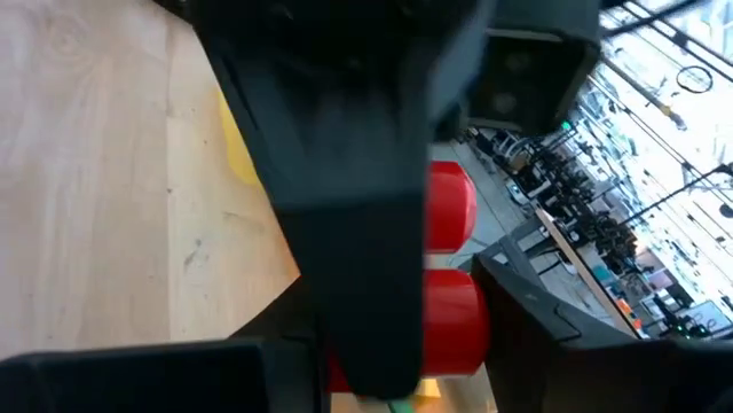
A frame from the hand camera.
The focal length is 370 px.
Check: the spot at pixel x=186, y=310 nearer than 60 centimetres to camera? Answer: yes
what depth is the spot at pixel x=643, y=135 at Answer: About 395.6 centimetres from the camera.
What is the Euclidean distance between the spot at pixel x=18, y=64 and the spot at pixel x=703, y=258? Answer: Straight line: 456.2 centimetres.
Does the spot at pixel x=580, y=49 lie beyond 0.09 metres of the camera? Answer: yes
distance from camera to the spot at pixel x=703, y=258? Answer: Maybe 335.9 centimetres.
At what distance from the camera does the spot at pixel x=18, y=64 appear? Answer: Somewhere near 26.5 centimetres.
